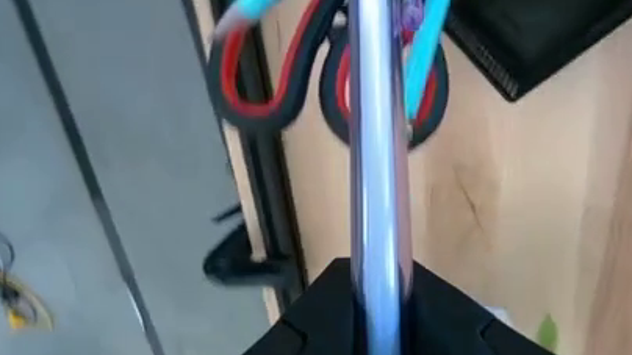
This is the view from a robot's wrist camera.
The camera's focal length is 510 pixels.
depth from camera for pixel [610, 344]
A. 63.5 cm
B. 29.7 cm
B
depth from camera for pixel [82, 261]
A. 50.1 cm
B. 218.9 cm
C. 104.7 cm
B
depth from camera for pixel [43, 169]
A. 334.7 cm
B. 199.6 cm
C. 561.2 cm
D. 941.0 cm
B
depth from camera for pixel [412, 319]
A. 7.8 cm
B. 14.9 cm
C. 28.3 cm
A
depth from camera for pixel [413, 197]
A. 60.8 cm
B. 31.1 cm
B
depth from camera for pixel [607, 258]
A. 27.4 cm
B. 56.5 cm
A
